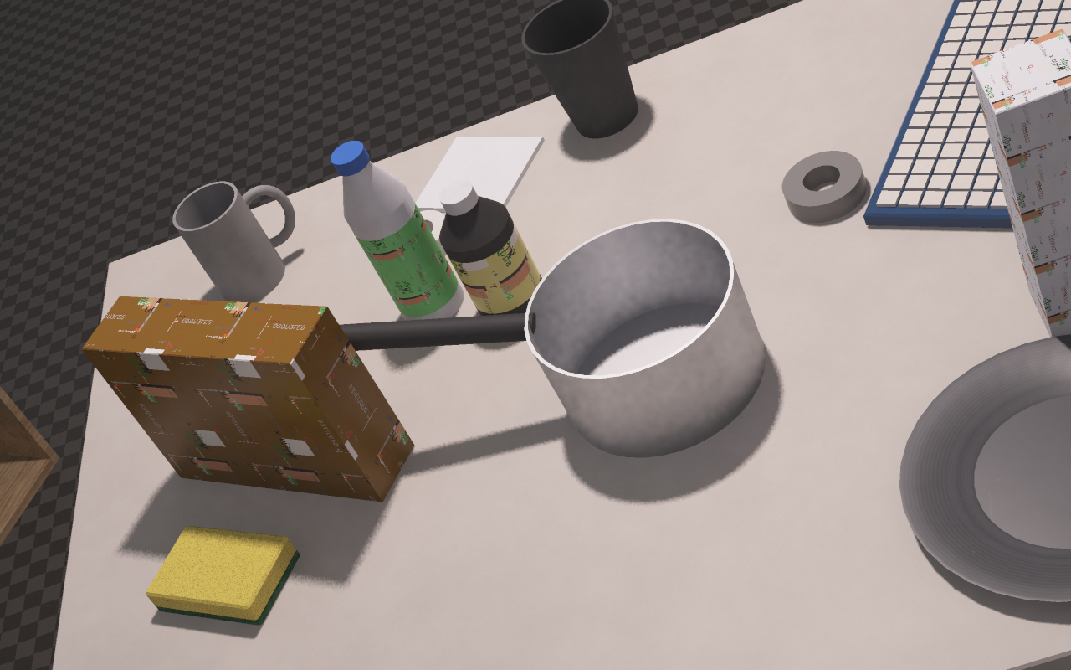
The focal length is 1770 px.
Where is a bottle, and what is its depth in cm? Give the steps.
Location: (487, 251)
Endpoints: (453, 266), (518, 231)
Span in the image = √((518 − 453)² + (266 − 231)²) = 74 px
True span ≈ 6.2 cm
Distance = focal length × true span ÷ span in the image = 1770 × 6.2 ÷ 74 = 148.3 cm
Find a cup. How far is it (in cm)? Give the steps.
Location: (585, 67)
Endpoints: (544, 78), (624, 57)
Span in the image = √((624 − 544)² + (78 − 57)²) = 83 px
True span ≈ 7.6 cm
Distance = focal length × true span ÷ span in the image = 1770 × 7.6 ÷ 83 = 162.1 cm
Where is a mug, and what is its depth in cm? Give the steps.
Location: (233, 239)
Endpoints: (211, 183), (279, 282)
Span in the image = √((279 − 211)² + (282 − 183)²) = 120 px
True span ≈ 11.3 cm
Distance = focal length × true span ÷ span in the image = 1770 × 11.3 ÷ 120 = 166.7 cm
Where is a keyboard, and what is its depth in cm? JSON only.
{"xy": [950, 124], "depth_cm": 148.7}
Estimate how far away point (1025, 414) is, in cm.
125.6
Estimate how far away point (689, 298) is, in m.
1.46
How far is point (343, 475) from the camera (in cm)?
143.3
